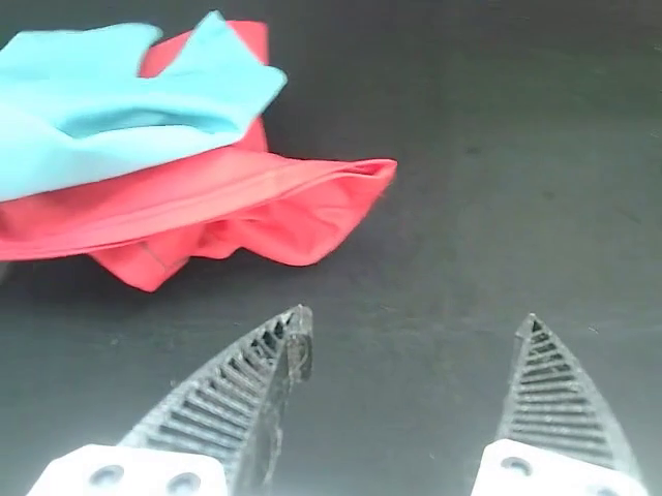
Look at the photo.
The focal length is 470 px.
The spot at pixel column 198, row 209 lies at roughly 24.6 centimeters from the camera.
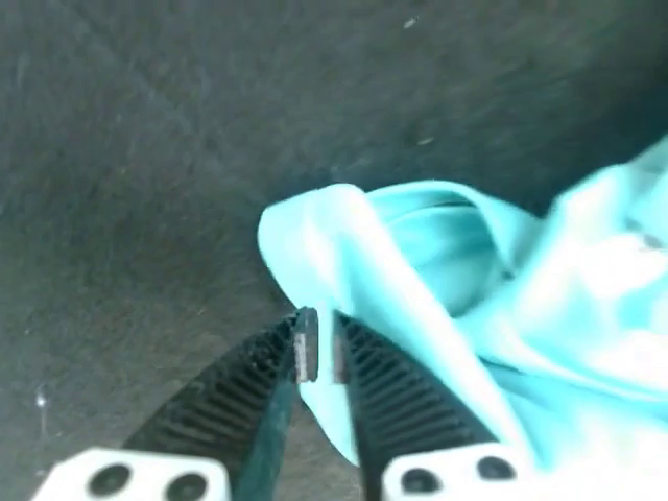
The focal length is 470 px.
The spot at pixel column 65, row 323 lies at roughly 15.4 centimeters from the camera.
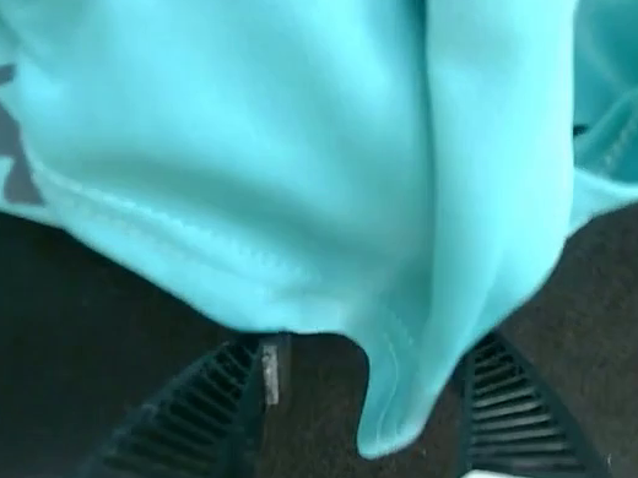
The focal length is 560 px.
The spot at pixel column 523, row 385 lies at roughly 10.2 centimeters from the camera.
